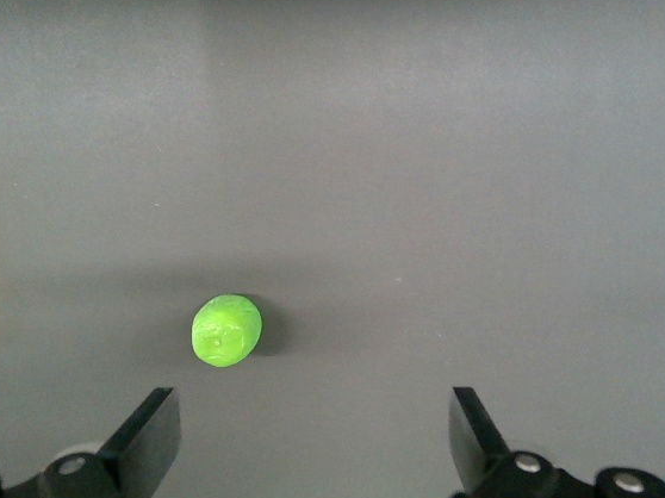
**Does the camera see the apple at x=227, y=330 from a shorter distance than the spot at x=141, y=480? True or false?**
false

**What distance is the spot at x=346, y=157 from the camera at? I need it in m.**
0.511 metres

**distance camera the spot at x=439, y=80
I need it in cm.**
49.0 centimetres

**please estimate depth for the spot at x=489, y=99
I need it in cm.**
49.3 centimetres

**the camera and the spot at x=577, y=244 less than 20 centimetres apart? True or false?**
false

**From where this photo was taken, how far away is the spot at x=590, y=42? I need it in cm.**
47.8 centimetres

